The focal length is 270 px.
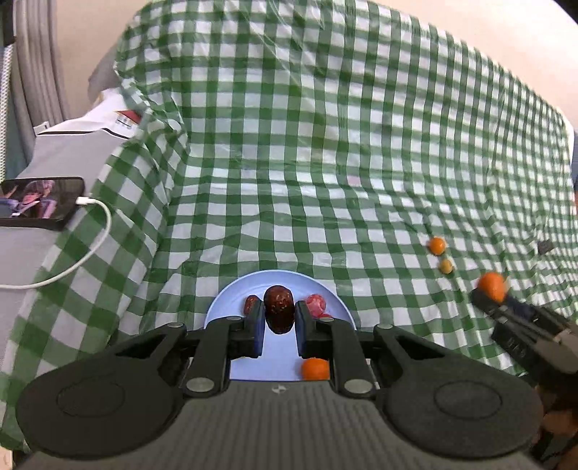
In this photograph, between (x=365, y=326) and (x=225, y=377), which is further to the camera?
(x=365, y=326)

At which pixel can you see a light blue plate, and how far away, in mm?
(231,300), 353 mm

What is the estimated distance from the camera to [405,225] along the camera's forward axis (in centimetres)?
52.3

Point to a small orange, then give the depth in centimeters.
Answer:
(315, 369), 29.2 centimeters

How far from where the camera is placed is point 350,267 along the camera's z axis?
44.0 centimetres

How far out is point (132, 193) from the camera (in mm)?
338

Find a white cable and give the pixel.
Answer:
(109, 222)

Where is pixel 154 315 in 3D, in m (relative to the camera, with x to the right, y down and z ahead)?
(-0.168, 0.099, 0.320)

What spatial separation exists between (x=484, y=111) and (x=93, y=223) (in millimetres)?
958

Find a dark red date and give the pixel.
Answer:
(278, 309)

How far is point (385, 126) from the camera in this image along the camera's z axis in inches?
23.07

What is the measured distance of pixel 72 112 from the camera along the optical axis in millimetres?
650

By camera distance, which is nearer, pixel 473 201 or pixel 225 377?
pixel 225 377

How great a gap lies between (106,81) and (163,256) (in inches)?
18.54

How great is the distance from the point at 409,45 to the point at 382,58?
92 millimetres

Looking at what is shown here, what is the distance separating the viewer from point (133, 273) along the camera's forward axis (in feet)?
0.977

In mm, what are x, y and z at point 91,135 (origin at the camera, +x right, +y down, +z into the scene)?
(-298, -167, 320)

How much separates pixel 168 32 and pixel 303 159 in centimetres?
42.9

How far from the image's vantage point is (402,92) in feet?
1.789

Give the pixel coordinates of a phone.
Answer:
(39, 202)

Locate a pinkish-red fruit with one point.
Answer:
[315,304]

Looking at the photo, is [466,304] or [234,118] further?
[234,118]

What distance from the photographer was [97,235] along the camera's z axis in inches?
10.36
